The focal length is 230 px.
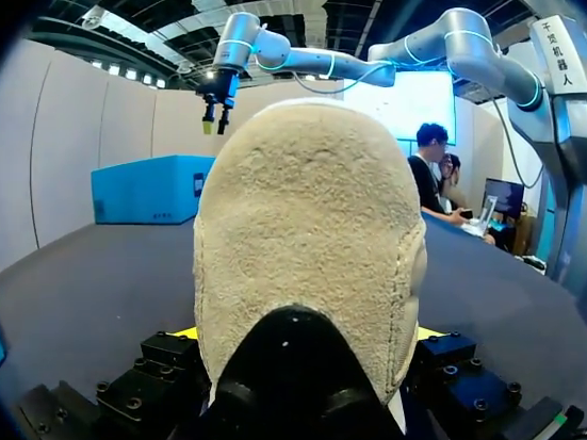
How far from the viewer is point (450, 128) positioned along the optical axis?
53.66 inches

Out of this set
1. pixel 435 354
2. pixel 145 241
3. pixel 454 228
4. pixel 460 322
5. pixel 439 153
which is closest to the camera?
pixel 435 354

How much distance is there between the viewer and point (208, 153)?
2608mm

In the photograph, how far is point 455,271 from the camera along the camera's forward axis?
0.225 metres

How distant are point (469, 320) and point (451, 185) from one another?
5.960ft

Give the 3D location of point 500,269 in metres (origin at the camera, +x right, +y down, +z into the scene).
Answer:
(0.299, 0.065, 0.218)

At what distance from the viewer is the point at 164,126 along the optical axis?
2.180 m

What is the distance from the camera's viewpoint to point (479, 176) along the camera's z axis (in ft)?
6.293

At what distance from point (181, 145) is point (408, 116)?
7.984 feet

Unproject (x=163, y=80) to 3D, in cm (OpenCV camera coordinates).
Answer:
(-280.1, -300.7, 351.7)

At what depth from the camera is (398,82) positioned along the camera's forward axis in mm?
1549

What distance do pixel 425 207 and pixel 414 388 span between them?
4.515ft

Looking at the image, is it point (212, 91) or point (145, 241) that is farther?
point (212, 91)

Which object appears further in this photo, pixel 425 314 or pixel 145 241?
pixel 145 241

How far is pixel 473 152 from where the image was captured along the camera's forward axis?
1.877m

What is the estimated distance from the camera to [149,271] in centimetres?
21.7

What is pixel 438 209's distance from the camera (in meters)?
1.208

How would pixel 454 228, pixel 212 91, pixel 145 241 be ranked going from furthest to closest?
pixel 212 91 > pixel 454 228 > pixel 145 241

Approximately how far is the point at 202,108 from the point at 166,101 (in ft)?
1.588

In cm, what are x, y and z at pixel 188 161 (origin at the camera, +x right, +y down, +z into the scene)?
(-23.0, -13.0, 44.3)

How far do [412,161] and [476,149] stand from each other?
1.536 metres

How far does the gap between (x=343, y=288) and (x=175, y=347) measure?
0.210 feet

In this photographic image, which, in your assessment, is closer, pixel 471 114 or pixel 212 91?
pixel 212 91
